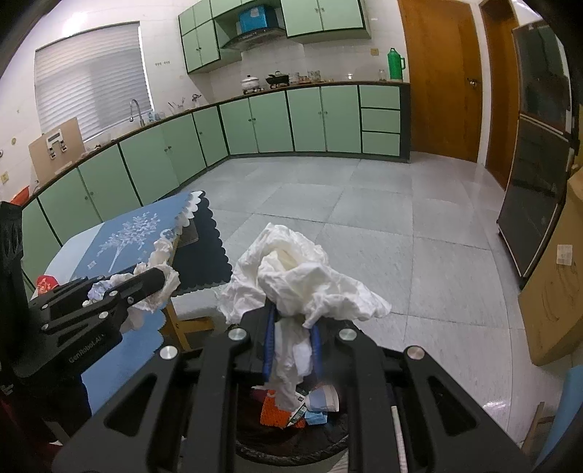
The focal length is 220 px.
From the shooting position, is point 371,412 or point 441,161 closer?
point 371,412

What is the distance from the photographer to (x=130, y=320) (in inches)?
4.84

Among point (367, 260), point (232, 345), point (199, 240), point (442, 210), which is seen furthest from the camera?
point (442, 210)

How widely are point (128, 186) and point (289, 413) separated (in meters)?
2.019

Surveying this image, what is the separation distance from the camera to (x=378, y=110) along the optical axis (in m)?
1.619

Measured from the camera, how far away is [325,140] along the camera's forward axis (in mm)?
2032

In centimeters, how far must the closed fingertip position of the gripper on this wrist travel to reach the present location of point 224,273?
67.8

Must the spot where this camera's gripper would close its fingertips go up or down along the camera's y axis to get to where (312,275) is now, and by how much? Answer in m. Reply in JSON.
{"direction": "up", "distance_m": 0.020}

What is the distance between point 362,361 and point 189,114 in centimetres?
256.1

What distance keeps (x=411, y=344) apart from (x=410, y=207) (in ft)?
2.920

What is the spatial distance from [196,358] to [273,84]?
2.643 meters

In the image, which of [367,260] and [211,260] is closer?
[211,260]

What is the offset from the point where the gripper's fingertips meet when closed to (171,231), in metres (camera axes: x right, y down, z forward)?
(-0.229, -0.050, 0.246)

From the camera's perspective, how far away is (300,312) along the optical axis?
0.099m

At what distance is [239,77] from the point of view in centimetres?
236.3

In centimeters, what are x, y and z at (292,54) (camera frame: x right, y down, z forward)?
(-0.7, -214.8, 195.1)

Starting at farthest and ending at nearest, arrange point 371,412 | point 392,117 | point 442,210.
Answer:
point 392,117 → point 442,210 → point 371,412

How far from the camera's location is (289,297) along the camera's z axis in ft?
0.320

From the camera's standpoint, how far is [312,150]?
215.7 cm

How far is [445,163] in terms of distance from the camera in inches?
69.48

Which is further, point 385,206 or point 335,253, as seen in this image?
point 385,206

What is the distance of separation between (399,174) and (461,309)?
4.178 ft

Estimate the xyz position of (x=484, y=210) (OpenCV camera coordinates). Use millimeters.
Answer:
(1290, -186, 1092)

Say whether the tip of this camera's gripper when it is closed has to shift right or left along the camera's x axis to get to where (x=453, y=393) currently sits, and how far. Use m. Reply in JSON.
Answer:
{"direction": "right", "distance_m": 0.048}

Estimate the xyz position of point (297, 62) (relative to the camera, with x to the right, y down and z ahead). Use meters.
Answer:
(0.048, -2.041, 2.004)

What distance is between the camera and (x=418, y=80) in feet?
5.296

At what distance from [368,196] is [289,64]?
1972 millimetres
